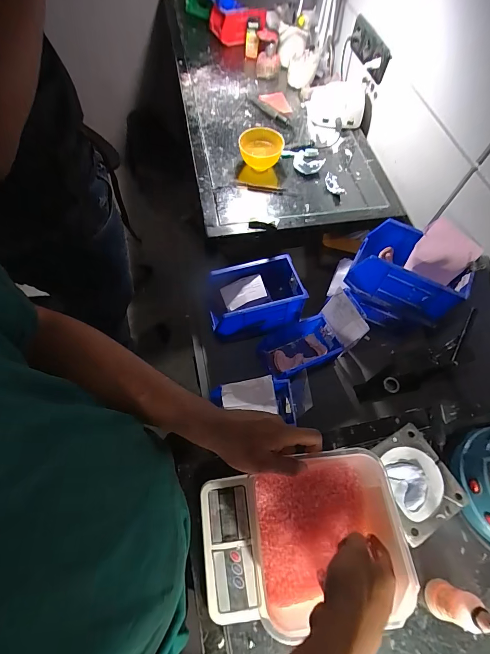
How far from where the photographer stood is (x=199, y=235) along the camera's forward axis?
5.198 ft

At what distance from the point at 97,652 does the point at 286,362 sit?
63.1cm

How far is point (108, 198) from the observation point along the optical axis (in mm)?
625

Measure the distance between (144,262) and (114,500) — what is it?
1.571m

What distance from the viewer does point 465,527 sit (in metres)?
0.496

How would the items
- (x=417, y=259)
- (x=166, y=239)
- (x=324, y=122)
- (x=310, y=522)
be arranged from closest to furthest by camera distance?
(x=310, y=522), (x=417, y=259), (x=324, y=122), (x=166, y=239)

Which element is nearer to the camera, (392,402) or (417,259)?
(417,259)

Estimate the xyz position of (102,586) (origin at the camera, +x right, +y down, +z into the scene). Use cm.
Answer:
(-8.7, 15.8, 20.0)

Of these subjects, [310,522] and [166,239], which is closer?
[310,522]

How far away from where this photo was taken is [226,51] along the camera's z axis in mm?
1067

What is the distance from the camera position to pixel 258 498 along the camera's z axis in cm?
42.6

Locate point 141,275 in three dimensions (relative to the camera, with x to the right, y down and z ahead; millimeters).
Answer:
(-543, -268, 1714)

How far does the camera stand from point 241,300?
778 mm

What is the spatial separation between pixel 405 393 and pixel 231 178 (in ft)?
2.211

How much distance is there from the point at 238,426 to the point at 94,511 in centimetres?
19.1

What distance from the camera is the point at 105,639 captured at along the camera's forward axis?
198mm

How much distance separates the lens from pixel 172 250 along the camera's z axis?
1633mm

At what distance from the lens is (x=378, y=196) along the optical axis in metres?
0.805

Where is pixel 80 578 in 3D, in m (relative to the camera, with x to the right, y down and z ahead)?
(-0.095, 0.144, 0.188)

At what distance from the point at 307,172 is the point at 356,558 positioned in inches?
31.31

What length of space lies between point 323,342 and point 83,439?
2.102 ft

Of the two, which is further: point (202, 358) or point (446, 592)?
point (202, 358)

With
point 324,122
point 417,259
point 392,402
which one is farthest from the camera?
point 324,122
